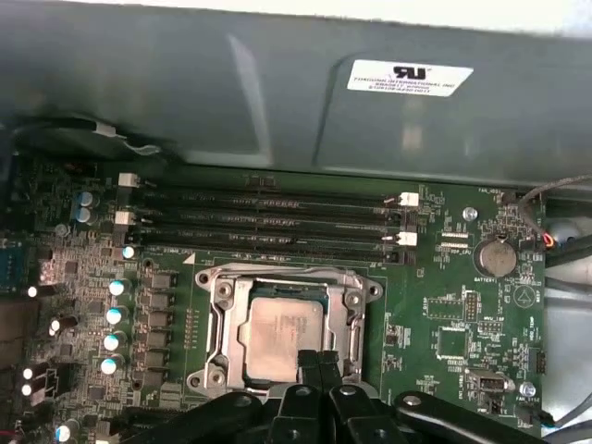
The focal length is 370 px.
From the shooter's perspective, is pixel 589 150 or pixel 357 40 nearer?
pixel 357 40

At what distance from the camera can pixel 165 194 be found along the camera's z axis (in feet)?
0.669

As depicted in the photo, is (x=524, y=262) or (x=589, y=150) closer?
(x=589, y=150)

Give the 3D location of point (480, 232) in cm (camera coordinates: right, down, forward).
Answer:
(10.5, 0.4, 20.5)

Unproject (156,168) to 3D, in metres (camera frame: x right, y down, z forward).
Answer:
(-0.077, -0.032, 0.205)

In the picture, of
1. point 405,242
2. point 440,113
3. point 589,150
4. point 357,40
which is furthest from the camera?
point 405,242

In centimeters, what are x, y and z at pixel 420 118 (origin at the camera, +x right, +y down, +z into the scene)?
(4.3, -3.7, 12.4)

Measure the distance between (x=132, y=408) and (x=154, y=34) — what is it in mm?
186

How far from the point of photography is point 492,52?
0.268 feet

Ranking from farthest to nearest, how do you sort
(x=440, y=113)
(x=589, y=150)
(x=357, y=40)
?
(x=589, y=150), (x=440, y=113), (x=357, y=40)

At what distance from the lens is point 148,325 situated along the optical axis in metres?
0.196

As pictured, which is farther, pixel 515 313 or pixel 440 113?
pixel 515 313

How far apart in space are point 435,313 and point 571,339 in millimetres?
90

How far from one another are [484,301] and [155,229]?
186mm

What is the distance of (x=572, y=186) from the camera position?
19.8 centimetres

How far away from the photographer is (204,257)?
20.3 cm

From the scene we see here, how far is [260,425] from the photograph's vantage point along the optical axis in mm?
102

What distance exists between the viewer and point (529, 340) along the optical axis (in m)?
0.201

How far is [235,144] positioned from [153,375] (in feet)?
0.417

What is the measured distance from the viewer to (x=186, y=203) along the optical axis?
0.205 m

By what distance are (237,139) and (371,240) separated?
0.089 metres

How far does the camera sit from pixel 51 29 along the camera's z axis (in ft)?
0.298

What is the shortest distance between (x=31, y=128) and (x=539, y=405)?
283 mm
